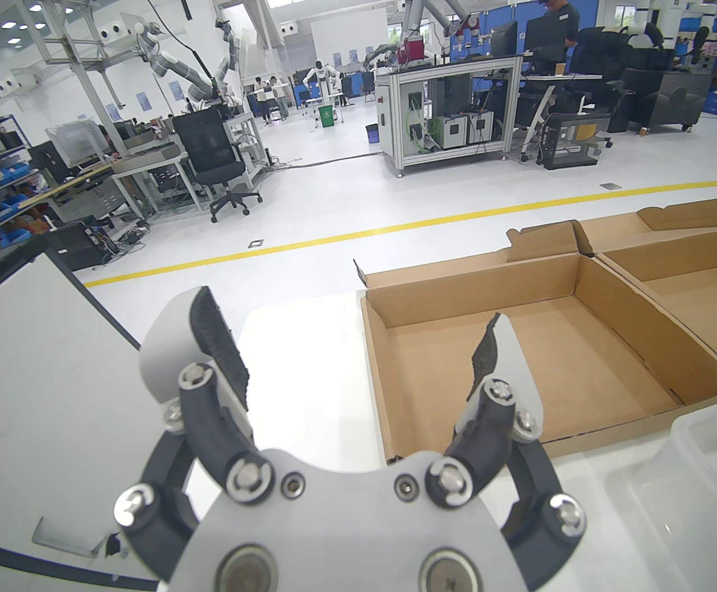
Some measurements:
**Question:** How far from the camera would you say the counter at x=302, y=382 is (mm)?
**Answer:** 365 millimeters

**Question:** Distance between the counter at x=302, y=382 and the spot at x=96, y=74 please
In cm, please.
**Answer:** 555 centimeters

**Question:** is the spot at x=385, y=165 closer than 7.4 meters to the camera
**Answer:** Yep

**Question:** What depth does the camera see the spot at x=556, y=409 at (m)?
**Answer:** 0.27 meters

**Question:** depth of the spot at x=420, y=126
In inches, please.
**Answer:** 106 inches

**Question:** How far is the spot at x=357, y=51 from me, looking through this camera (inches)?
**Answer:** 206 inches

